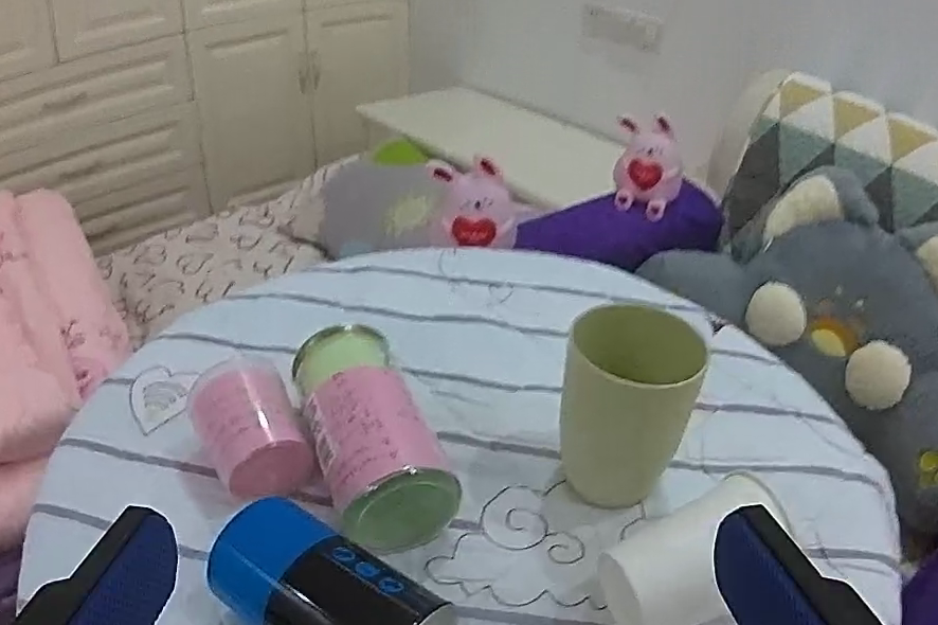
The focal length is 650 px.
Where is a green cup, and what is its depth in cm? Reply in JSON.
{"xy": [630, 403], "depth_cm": 31.1}
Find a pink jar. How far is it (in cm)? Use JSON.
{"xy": [250, 426], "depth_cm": 34.8}
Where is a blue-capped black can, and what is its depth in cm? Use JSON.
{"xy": [334, 607], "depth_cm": 25.2}
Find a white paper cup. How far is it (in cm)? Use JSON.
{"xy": [678, 559], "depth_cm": 27.2}
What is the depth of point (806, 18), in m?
1.02
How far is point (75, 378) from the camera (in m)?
0.82
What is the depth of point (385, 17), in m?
2.06
